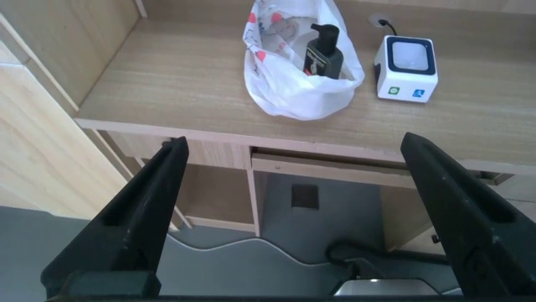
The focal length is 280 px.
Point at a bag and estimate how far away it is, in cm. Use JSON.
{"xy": [296, 96], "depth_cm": 43.1}
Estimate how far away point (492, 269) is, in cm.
7.5
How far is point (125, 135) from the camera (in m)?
0.54
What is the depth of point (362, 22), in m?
0.67
